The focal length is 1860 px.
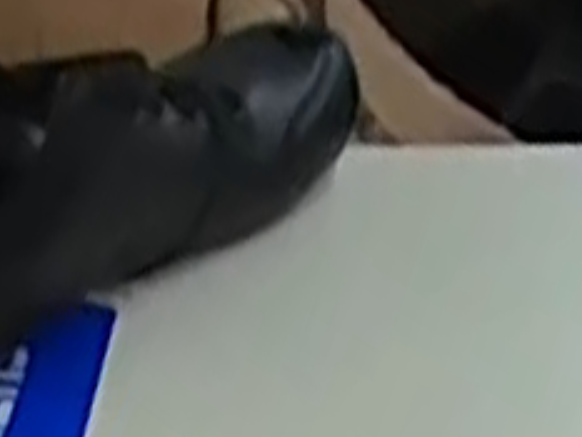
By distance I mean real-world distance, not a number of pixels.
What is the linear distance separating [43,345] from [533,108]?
46.6 centimetres

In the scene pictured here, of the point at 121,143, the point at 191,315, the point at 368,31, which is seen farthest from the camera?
the point at 368,31

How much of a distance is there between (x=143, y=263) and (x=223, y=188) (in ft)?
0.140

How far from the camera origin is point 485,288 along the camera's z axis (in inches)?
30.79

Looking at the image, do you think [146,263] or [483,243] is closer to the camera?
[146,263]

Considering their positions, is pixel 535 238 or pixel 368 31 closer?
pixel 535 238

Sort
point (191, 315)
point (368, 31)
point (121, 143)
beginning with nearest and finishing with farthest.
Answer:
point (121, 143)
point (191, 315)
point (368, 31)

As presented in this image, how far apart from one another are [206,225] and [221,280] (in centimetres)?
3.1

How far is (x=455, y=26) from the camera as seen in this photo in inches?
47.67

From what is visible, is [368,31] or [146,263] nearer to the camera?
[146,263]

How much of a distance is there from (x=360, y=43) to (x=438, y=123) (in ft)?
0.249

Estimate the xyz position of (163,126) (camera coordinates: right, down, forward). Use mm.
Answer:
(-45, -33, 672)

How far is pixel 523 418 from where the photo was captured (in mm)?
778

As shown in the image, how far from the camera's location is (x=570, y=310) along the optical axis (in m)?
0.789

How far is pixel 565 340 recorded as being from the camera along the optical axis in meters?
0.782

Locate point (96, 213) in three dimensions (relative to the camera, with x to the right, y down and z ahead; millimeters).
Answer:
(-67, -2, 658)

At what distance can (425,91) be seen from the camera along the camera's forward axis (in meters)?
0.936

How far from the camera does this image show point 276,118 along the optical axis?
71.8 centimetres

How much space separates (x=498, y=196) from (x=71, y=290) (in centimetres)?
20.1

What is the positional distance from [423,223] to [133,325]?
14.1 centimetres

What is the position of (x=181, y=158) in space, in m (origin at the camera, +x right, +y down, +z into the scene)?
(-0.039, -0.022, 0.680)

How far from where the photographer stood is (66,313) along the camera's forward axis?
667 mm

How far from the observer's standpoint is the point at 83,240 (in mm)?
659
